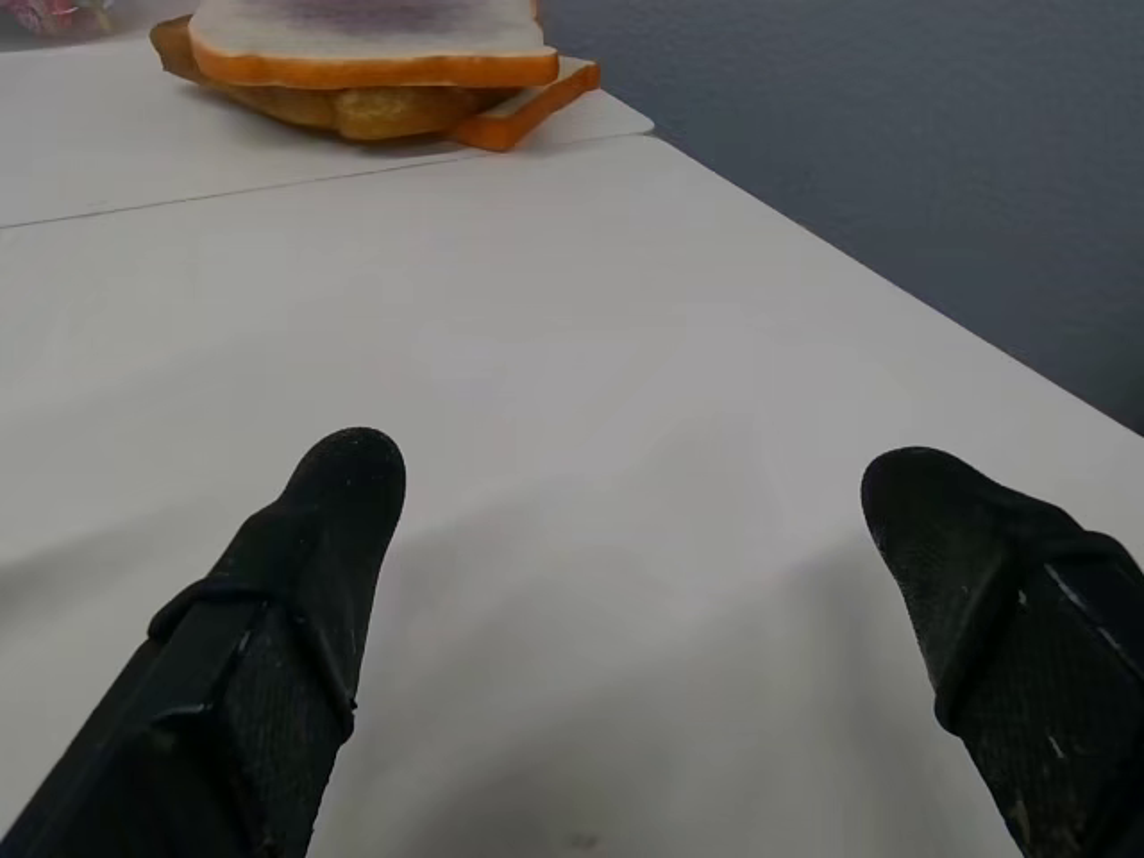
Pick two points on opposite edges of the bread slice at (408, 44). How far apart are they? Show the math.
Real size ≈ 13.8 cm
Endpoints: (192, 44), (542, 44)
Apparent size = 542 − 192 = 350 px
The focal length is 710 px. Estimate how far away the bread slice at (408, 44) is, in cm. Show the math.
Depth = focal length × real size ÷ apparent size = 710 × 13.8 ÷ 350 = 28.0 cm
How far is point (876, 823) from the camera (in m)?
0.102
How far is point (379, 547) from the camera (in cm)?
9.6
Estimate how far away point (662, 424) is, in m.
0.172
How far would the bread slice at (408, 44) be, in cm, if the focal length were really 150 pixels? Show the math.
Depth = focal length × real size ÷ apparent size = 150 × 13.8 ÷ 350 = 5.9 cm
